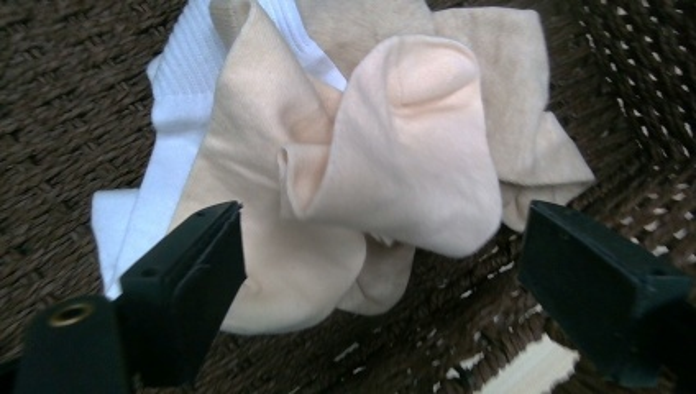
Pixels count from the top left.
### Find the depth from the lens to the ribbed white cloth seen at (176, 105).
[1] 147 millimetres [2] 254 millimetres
1

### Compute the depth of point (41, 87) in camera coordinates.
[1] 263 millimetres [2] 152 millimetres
2

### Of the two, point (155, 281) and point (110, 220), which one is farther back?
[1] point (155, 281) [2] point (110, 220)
2

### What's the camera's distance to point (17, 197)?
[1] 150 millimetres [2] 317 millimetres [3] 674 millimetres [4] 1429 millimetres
1

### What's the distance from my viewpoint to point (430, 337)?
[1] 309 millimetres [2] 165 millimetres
2

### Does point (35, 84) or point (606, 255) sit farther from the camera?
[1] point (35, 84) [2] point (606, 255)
1

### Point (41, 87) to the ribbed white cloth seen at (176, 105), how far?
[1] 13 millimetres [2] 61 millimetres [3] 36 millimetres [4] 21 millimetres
2

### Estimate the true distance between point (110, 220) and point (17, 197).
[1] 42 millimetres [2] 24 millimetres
1

